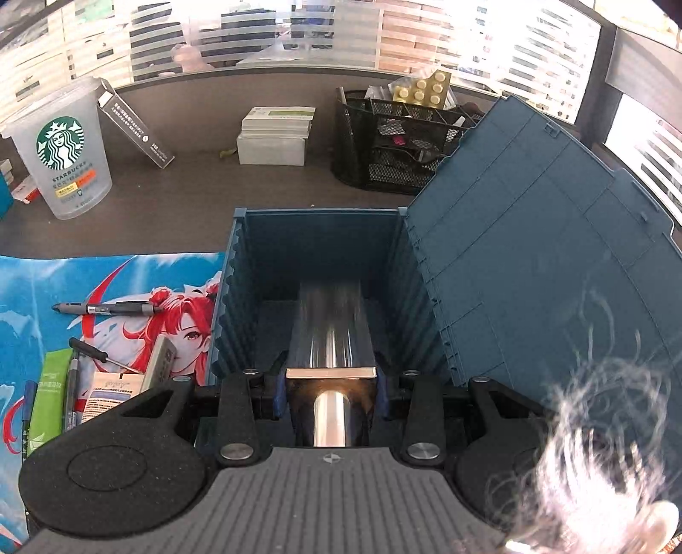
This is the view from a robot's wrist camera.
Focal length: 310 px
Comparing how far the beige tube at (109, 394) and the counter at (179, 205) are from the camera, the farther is the counter.
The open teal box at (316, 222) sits 19.9cm from the camera.
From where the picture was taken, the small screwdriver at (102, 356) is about 20.9cm away.
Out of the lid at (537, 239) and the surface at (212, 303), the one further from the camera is the surface at (212, 303).
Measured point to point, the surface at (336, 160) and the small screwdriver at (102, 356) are 35.5cm apart.
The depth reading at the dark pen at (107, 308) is 23.6cm.
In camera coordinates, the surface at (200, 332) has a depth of 24.0cm.
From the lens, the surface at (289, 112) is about 38.7cm away.
